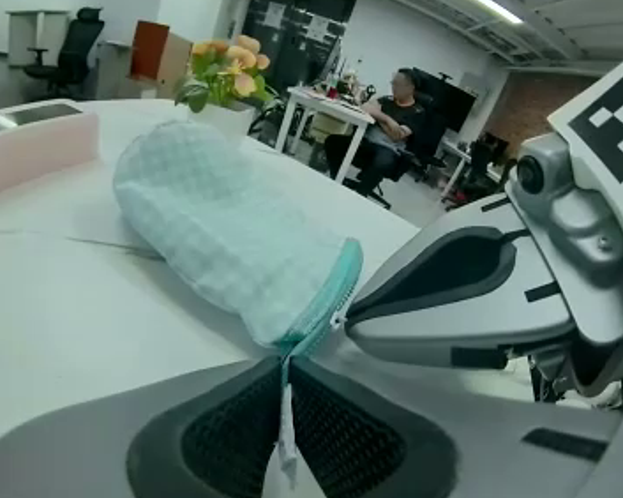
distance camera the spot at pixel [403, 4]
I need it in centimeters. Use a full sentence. Relative to the camera, the spot at pixel [403, 4] sits at a depth of 326 cm.
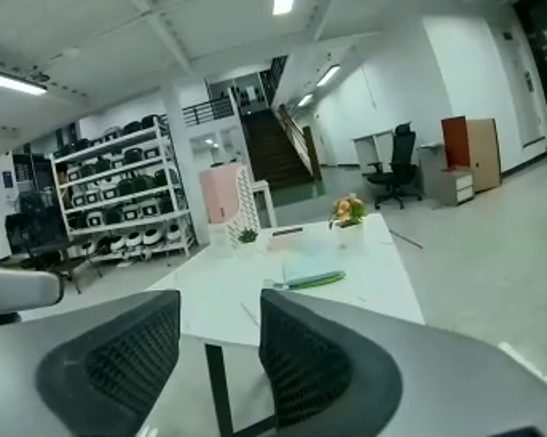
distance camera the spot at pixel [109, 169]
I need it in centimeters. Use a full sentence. Relative to the camera, the spot at pixel [109, 169] sits at a depth of 299 cm.
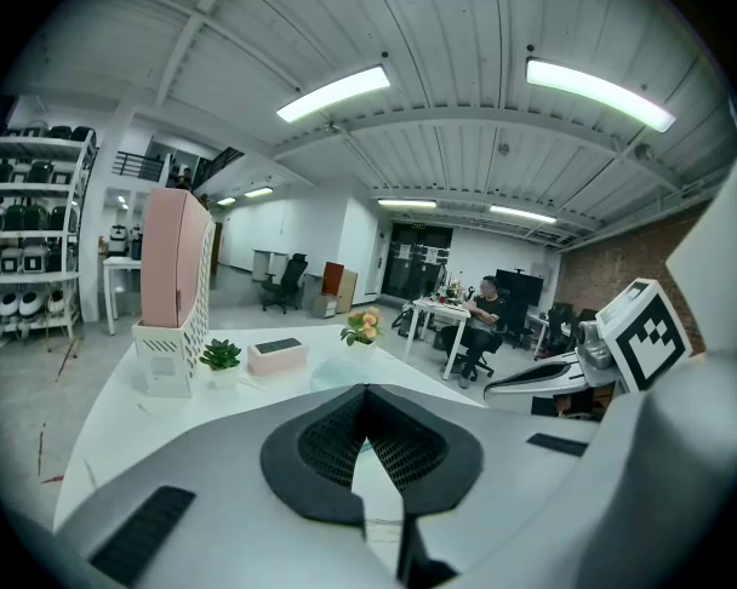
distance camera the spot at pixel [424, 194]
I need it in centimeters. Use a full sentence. Relative to the camera, the spot at pixel [424, 194] sits at a depth of 340 cm.
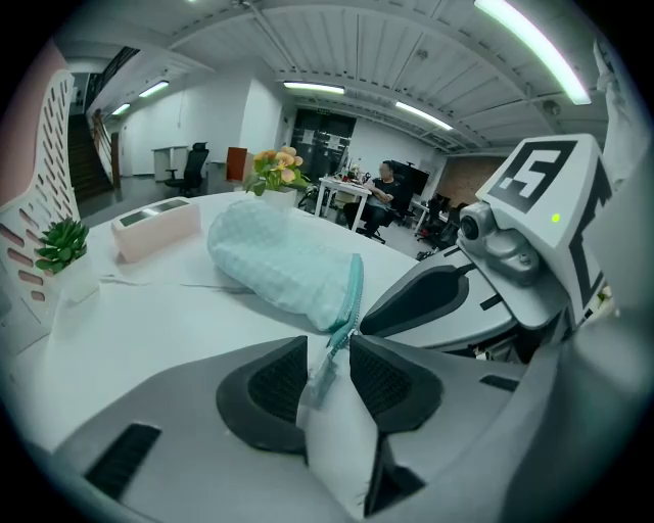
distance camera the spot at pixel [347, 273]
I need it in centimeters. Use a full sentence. Relative to the camera, the spot at pixel [347, 273] sits at a depth of 18 cm.
